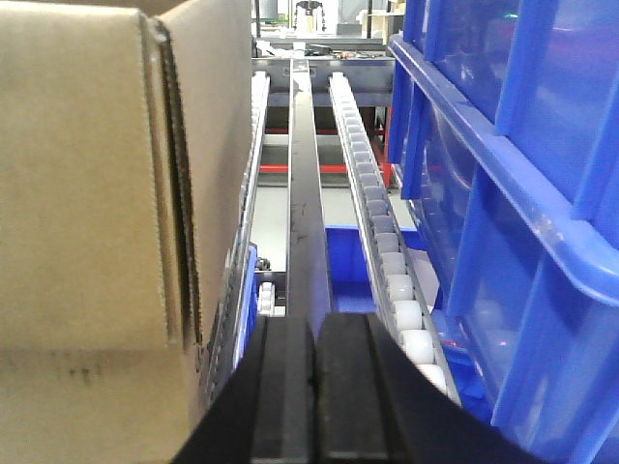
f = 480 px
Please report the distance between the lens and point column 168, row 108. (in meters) 0.157 meters
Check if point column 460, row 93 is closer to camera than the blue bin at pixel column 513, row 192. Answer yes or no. No
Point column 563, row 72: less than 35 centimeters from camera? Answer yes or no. Yes
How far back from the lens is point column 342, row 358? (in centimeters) 9.1 centimeters
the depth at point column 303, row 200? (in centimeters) 50.1 centimeters
